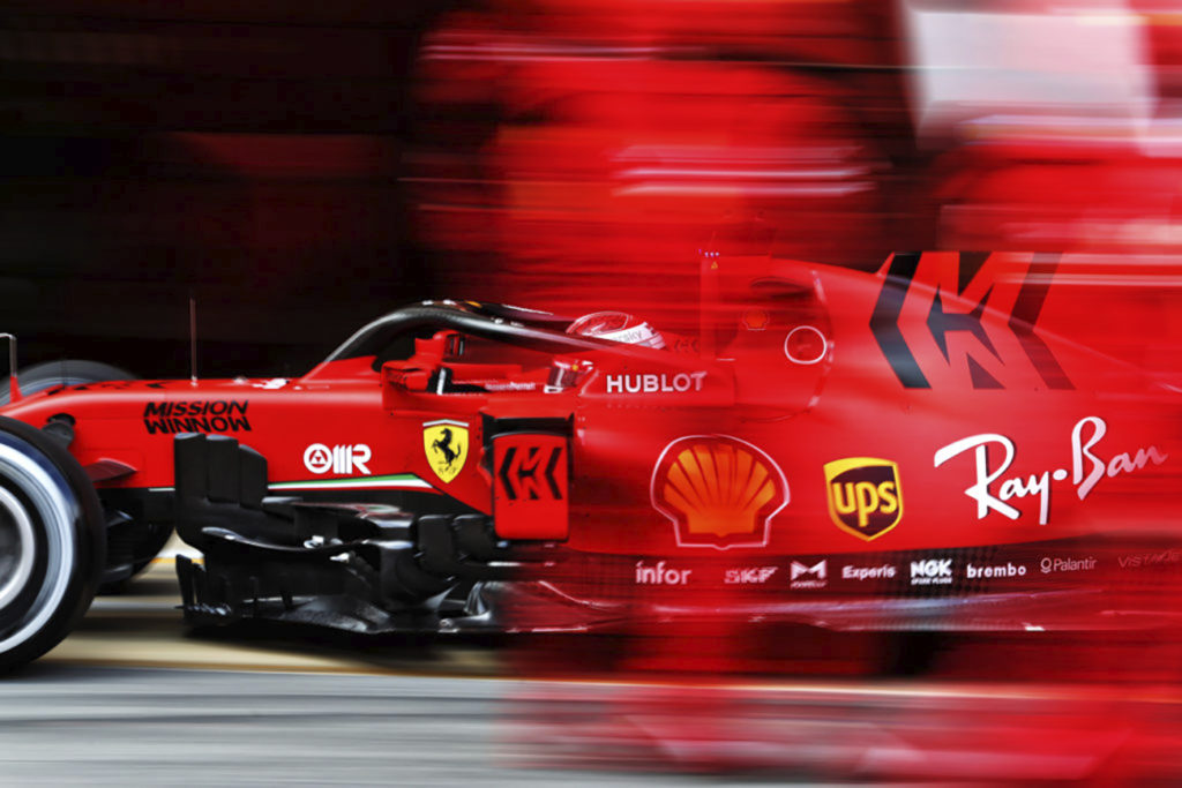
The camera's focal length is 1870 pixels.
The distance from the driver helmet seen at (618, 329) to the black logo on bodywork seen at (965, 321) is 1.0 m.
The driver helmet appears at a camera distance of 4.8 m.
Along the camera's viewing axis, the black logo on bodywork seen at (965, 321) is 5.2 m out.
